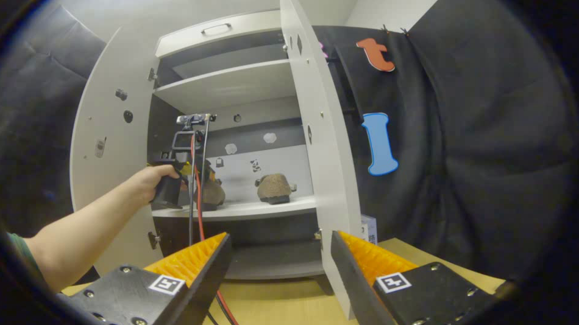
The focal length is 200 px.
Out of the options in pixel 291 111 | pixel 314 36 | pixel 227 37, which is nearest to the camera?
pixel 314 36

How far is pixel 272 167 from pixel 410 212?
27.98 inches

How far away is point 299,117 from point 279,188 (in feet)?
1.255

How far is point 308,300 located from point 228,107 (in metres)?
0.850

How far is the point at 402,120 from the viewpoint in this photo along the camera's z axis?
81.4cm

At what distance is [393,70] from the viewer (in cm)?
82.6

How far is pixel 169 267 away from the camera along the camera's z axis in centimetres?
8.2

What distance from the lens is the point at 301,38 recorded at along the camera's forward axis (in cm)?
25.8

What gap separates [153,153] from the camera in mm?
508

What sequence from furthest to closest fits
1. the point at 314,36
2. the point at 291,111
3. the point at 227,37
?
1. the point at 291,111
2. the point at 227,37
3. the point at 314,36

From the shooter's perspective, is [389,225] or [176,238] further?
[389,225]

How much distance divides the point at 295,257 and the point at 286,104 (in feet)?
2.132

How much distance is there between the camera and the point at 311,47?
0.216 m

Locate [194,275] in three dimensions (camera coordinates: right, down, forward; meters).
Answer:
(-0.051, 0.071, 0.080)

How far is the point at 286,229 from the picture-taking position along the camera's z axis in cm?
73.0

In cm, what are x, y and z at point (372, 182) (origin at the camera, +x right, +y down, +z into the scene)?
(37.1, 10.5, 81.2)

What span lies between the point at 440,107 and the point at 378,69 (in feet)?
1.365

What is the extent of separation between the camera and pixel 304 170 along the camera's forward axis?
730 mm

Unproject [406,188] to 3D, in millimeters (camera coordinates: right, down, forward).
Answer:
(558, 148, 805)

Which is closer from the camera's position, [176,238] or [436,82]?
[176,238]

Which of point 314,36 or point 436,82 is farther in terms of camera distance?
point 436,82

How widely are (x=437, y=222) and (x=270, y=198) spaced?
36.90 inches

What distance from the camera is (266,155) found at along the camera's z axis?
74.3 cm
